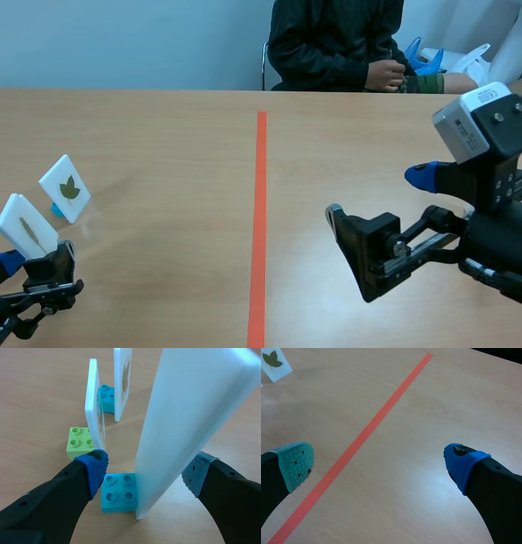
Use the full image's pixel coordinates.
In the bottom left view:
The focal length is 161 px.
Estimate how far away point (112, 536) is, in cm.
13.8
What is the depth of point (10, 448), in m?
0.171
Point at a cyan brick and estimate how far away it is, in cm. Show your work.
Pixel: (120, 491)
Opposite edges: (118, 473), (120, 512)
Span in the image = √((120 − 118)² + (512 − 473)²) = 39 px
Real span ≈ 3.5 cm
Depth = focal length × real span ÷ span in the image = 161 × 3.5 ÷ 39 = 14.4 cm
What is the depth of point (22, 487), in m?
0.151
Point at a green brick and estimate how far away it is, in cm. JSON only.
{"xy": [79, 443], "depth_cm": 16.3}
